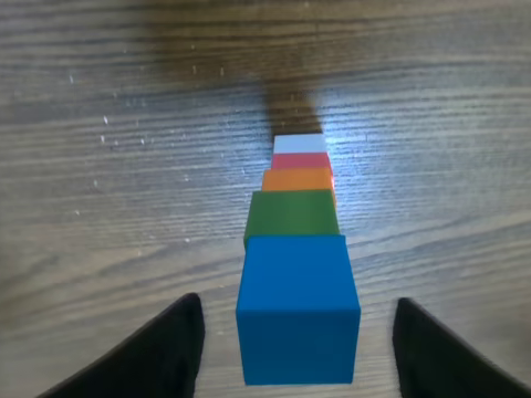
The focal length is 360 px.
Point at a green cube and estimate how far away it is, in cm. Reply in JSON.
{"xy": [289, 211], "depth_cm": 10.7}
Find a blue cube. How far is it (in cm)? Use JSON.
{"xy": [299, 310], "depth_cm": 7.5}
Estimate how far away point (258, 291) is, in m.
0.079
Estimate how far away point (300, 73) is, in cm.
17.6
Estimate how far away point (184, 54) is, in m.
0.170
